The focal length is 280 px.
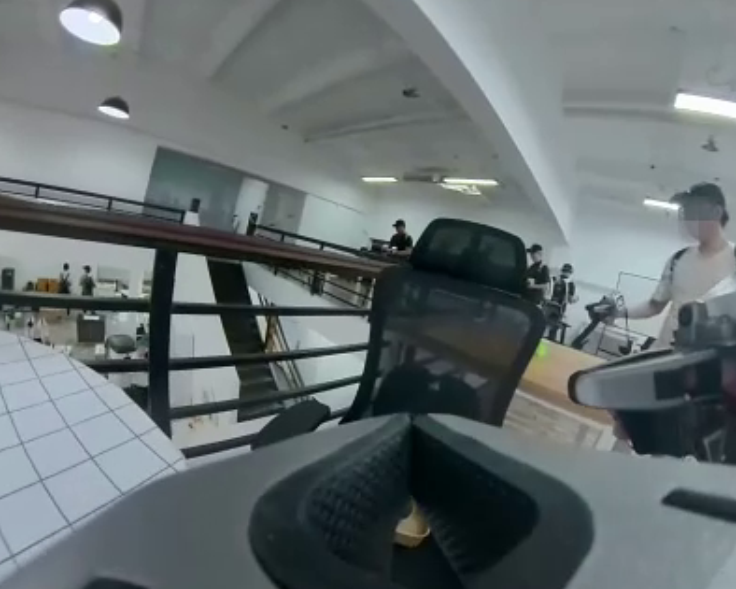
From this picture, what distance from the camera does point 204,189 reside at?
5.69 m

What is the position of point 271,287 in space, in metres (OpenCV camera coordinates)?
(-1.982, -0.144, 5.724)

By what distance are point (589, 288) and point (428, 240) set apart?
204.00 inches

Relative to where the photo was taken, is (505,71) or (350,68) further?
(350,68)

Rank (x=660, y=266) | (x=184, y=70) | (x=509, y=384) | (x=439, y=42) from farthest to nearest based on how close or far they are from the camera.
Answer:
(x=184, y=70) → (x=660, y=266) → (x=439, y=42) → (x=509, y=384)

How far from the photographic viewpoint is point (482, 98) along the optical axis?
1504mm

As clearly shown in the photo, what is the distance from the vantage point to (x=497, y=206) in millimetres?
5498

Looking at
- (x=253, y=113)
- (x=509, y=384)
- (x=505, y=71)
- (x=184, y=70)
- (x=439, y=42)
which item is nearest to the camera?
(x=509, y=384)

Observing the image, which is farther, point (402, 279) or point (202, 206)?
point (202, 206)

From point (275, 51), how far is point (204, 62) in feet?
5.52

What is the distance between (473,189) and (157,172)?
680.9cm

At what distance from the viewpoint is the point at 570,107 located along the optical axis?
2602mm

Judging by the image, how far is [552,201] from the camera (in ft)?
10.23

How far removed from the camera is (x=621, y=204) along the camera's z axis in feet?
12.97

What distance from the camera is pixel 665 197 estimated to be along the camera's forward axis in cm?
320.5

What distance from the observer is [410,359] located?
0.82 meters

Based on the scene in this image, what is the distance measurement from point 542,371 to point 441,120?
182.16 inches

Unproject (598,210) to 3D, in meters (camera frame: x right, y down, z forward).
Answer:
(4.479, -1.641, 4.242)

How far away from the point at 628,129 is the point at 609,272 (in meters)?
2.65

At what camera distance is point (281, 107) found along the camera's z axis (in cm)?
528.6

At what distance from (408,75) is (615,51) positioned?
8.884 ft

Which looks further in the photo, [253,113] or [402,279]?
[253,113]

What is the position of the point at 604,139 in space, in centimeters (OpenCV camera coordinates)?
(338.7, -227.8, 287.3)
